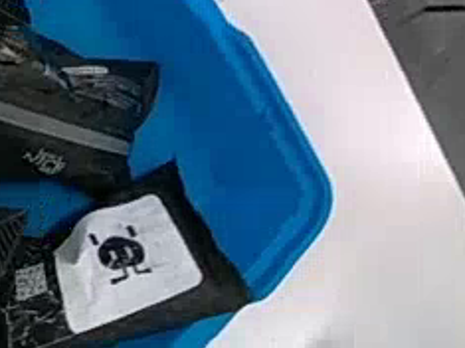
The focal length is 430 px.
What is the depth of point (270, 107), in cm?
23.5
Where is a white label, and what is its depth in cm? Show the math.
Location: (125, 263)
Endpoints: (61, 283), (180, 236)
Size in the image = √((180 − 61)² + (283 − 236)²) = 128 px
Actual size ≈ 6.3 cm
Depth = focal length × actual size ÷ size in the image = 430 × 6.3 ÷ 128 = 21.2 cm
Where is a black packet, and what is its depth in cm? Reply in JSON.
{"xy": [6, 109], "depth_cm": 18.3}
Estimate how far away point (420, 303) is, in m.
0.396
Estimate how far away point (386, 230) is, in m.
0.379
